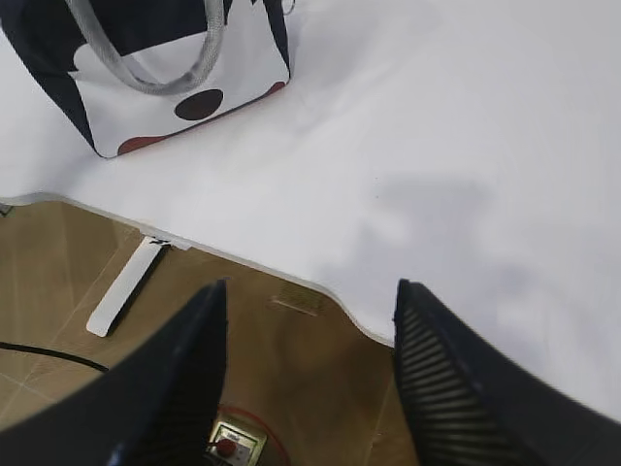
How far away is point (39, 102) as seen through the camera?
1.879 ft

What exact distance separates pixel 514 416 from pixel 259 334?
126.7 cm

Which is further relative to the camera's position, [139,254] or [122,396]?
[139,254]

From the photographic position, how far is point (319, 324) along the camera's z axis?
4.226 feet

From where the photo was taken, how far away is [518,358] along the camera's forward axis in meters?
0.382

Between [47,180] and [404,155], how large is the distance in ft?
1.250

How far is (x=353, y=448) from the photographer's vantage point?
3.687 feet

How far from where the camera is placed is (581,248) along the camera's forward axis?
0.431 metres

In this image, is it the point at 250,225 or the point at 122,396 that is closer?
the point at 122,396

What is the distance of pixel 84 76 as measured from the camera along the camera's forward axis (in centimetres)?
45.7

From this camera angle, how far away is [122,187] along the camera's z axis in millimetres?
503

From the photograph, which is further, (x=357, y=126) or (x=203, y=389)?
(x=357, y=126)

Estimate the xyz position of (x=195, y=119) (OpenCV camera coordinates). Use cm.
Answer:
(-13.0, -10.6, 53.0)

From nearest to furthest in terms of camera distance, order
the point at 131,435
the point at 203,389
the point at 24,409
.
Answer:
the point at 131,435, the point at 203,389, the point at 24,409

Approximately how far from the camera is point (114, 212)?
487 mm

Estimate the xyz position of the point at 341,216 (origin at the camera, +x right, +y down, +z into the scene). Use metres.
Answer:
(0.028, 0.001, 0.467)

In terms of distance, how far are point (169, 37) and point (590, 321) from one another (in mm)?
443

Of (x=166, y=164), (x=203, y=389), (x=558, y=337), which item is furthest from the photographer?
(x=166, y=164)

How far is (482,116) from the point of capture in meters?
0.523

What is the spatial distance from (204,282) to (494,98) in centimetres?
104.0

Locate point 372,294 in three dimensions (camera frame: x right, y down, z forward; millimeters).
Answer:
(52, 70, 420)

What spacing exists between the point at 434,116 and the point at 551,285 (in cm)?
21.6

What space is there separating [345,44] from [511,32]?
204mm
